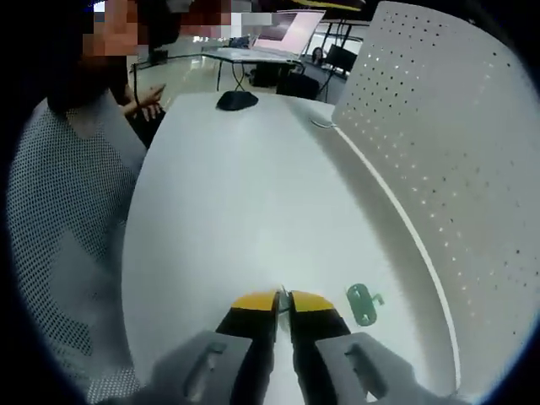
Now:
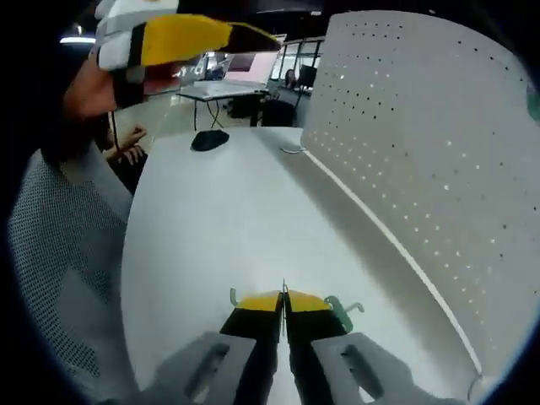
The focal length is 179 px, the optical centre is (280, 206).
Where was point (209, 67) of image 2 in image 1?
[234, 36]
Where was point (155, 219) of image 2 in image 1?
[170, 178]
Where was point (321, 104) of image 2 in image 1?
[359, 83]
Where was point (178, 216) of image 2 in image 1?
[196, 177]
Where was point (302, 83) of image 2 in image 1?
[329, 61]
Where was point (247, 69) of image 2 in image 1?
[280, 39]
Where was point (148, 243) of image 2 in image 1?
[160, 204]
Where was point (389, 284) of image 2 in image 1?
[406, 280]
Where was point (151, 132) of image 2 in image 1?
[170, 91]
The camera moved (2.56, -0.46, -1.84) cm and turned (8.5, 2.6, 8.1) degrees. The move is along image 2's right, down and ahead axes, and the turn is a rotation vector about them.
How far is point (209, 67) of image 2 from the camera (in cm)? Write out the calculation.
In image 1: (234, 36)
Lens distortion: too large to triangulate
Estimated depth ≈ 362.5 cm
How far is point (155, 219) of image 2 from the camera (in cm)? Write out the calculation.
In image 1: (170, 178)
Lens distortion: too large to triangulate
Estimated depth ≈ 20.5 cm
